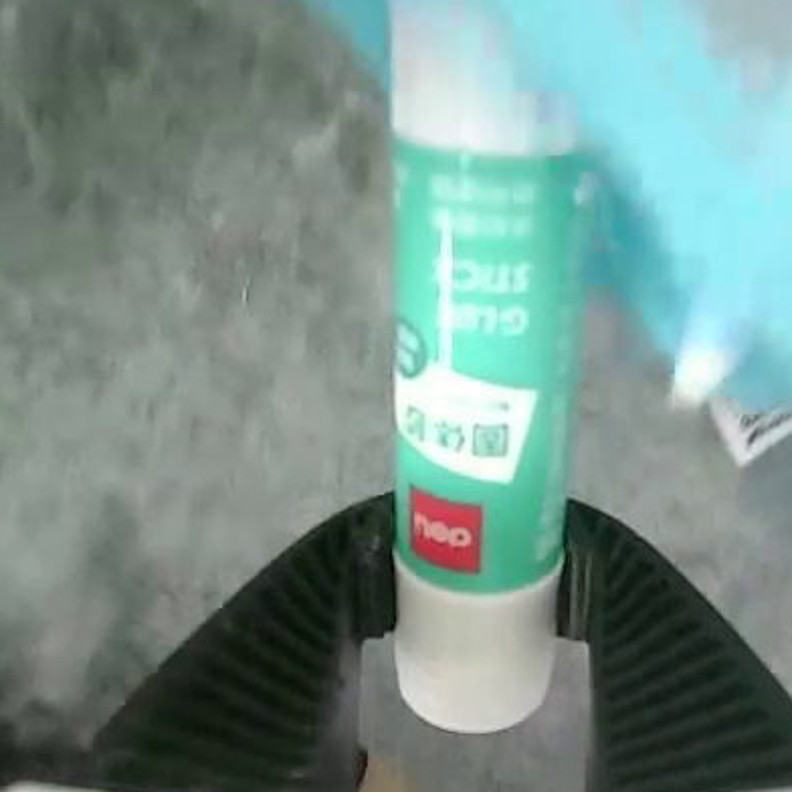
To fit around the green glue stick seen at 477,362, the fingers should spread 2.1 centimetres.
